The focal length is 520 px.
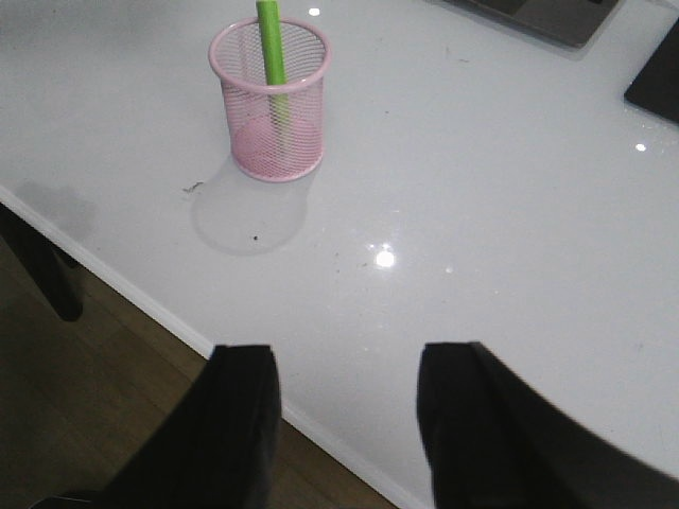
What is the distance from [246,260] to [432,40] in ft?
1.08

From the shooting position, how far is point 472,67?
538 millimetres

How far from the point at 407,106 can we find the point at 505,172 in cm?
11.4

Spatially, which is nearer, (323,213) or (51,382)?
(323,213)

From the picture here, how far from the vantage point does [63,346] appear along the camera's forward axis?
1.20 m

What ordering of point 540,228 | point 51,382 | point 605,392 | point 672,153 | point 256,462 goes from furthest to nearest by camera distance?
1. point 51,382
2. point 672,153
3. point 540,228
4. point 605,392
5. point 256,462

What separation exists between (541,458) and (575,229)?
0.39 meters

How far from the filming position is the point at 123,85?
505 mm

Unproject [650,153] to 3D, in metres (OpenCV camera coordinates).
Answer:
(0.283, -0.080, 0.475)

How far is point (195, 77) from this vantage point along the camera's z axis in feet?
1.69

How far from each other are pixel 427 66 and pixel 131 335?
3.205 ft

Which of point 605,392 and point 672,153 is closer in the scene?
point 605,392

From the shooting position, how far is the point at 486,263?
1.319 feet

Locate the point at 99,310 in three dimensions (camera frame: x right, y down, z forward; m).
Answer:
(-0.567, 0.162, 1.258)

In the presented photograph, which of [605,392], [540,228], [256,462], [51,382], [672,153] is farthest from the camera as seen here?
[51,382]

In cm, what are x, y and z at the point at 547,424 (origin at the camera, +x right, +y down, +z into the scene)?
(3.2, 2.8, 8.0)

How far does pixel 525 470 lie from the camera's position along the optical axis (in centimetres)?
7.6

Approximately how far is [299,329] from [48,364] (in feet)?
3.42

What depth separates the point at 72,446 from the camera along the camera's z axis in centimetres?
108.0

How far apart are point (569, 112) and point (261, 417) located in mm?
498

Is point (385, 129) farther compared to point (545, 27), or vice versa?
point (545, 27)

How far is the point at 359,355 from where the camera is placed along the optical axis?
356 mm

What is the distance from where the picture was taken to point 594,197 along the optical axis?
44.3cm
